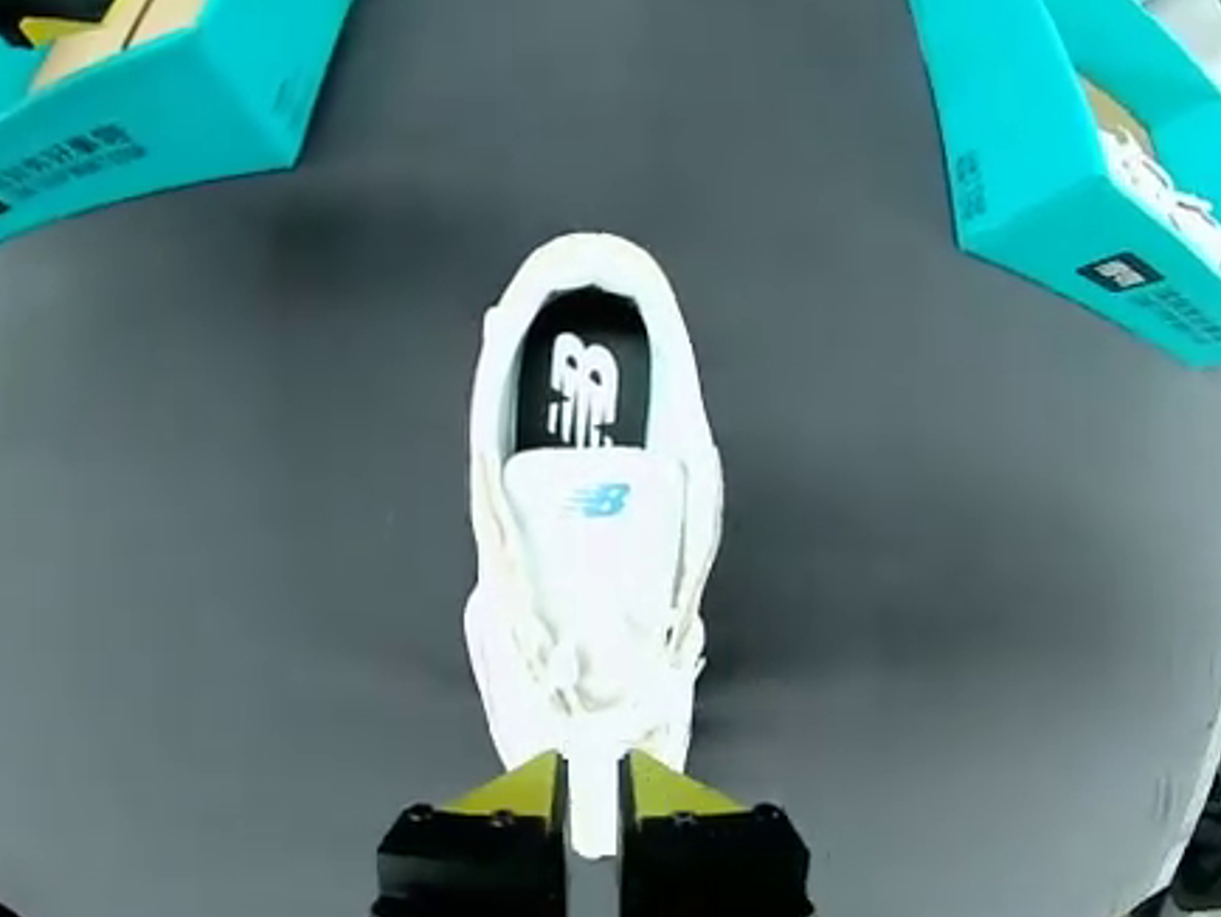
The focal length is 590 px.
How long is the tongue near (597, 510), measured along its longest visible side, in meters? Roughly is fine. Approx. 0.09 meters
